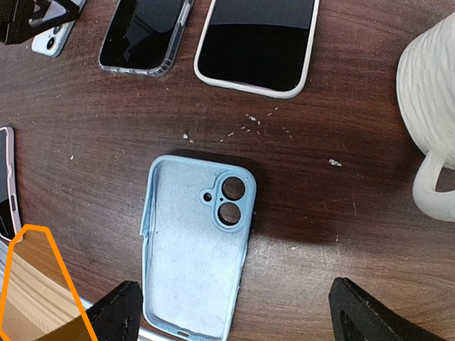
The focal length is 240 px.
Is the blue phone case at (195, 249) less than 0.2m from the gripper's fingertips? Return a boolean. True
